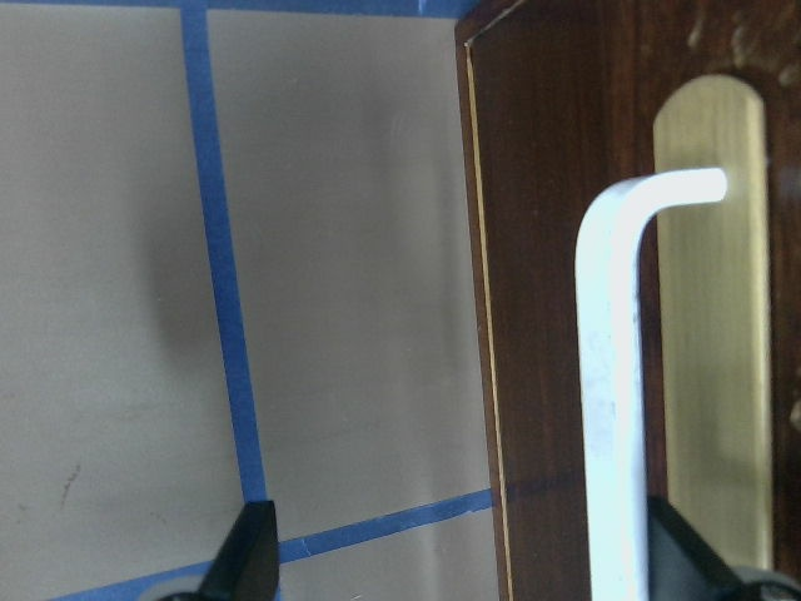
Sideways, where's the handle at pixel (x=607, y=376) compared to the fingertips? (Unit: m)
right 0.035
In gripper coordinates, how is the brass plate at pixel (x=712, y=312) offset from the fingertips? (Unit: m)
right 0.065; up 0.056; back 0.008
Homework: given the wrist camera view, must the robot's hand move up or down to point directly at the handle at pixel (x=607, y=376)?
up
